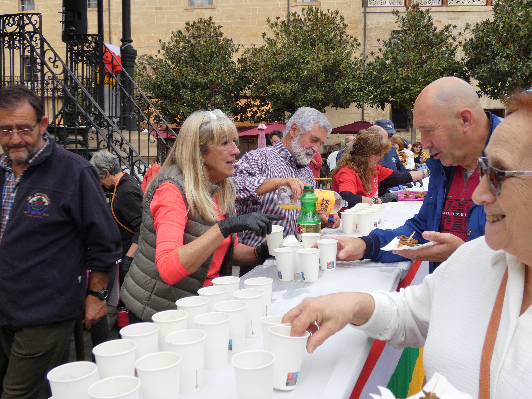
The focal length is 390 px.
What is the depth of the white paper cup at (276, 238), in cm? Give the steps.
Edges: (283, 226), (269, 254)
Actual size ≈ 19.7 cm
Apparent size = √((283 - 269)² + (254 - 226)²) = 31 px
Depth = focal length × actual size / apparent size = 390 × 19.7 / 31 = 247.8 cm
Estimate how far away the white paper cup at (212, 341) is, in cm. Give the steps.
Edges: (212, 312), (212, 369)
Actual size ≈ 18.0 cm
Apparent size = 369 - 312 = 57 px
Depth = focal length × actual size / apparent size = 390 × 18.0 / 57 = 123.2 cm
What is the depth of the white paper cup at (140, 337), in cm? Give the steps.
Edges: (119, 332), (158, 332)
Actual size ≈ 11.8 cm
Apparent size = 158 - 119 = 39 px
Depth = focal length × actual size / apparent size = 390 × 11.8 / 39 = 118.0 cm
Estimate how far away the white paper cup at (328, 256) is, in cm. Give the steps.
Edges: (327, 238), (327, 270)
Actual size ≈ 18.9 cm
Apparent size = 270 - 238 = 32 px
Depth = focal length × actual size / apparent size = 390 × 18.9 / 32 = 230.3 cm
